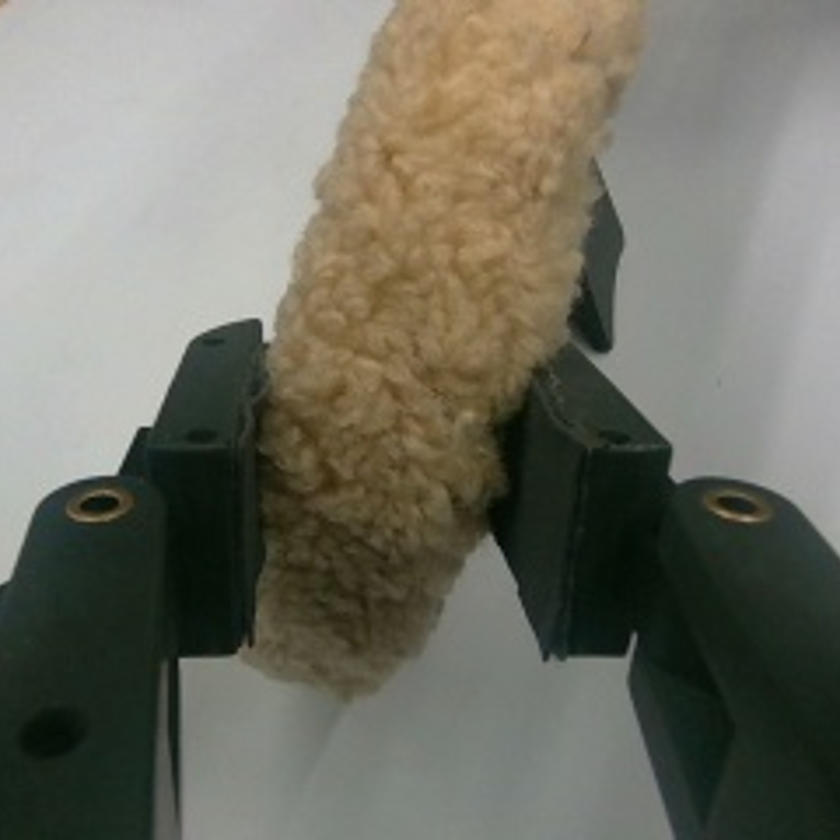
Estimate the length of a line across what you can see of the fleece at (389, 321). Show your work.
Actual size ≈ 3.5 cm
Endpoints: (285, 295), (539, 360)
Apparent size = √((539 − 285)² + (360 − 295)²) = 262 px
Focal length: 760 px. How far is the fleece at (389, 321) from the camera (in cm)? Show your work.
Distance from the camera = focal length × actual size ÷ apparent size = 760 × 3.5 ÷ 262 = 10.2 cm
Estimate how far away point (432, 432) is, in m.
0.099
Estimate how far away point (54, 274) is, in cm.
27.8
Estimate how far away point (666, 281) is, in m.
0.232
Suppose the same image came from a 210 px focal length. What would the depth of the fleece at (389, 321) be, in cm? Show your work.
Distance from the camera = focal length × actual size ÷ apparent size = 210 × 3.5 ÷ 262 = 2.8 cm
